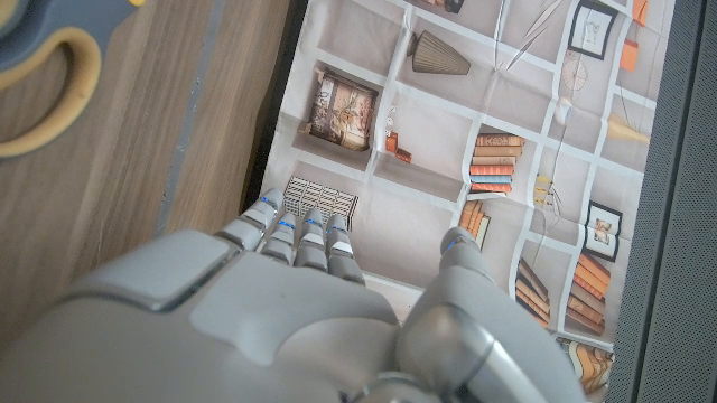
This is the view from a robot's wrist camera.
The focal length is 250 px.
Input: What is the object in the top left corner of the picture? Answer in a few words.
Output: A grey and yellow scissors handle
Input: Distance to pixel (147,25) exceeds distance to the yellow scissors handle at (95,67) by how much? Roughly is fine.
Output: 0.04 meters
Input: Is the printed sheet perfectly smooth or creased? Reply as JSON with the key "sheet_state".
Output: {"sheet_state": "creased"}
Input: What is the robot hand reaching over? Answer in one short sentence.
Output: The robot hand is over a printed sheet showing shelves with books and ornaments.
